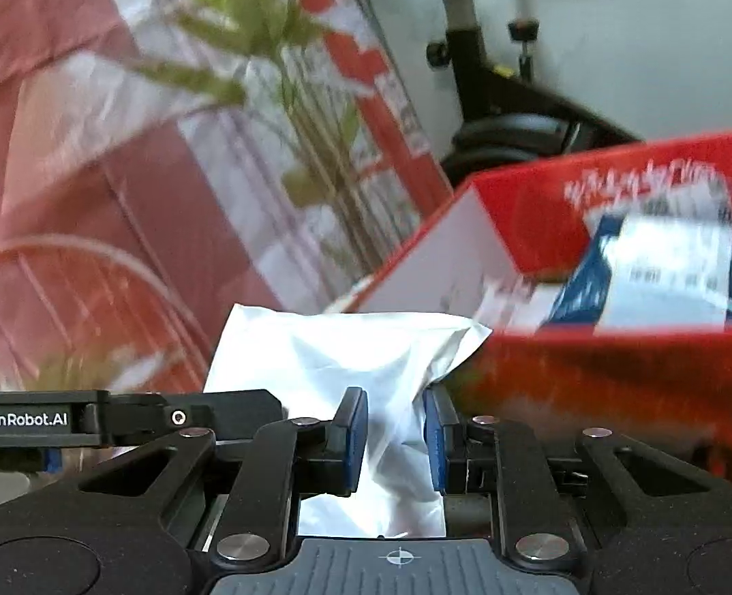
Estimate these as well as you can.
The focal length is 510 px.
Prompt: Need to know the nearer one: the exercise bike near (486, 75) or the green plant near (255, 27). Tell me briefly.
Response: The green plant, I think.

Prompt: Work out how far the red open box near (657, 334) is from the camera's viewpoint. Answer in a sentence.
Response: It's roughly 18.0 centimetres from the lens.

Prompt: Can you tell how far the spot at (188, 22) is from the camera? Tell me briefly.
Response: Approximately 52.8 centimetres.

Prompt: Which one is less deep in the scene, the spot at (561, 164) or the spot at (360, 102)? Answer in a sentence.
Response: The closer one is the spot at (561, 164).

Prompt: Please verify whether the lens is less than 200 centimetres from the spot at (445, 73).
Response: Yes

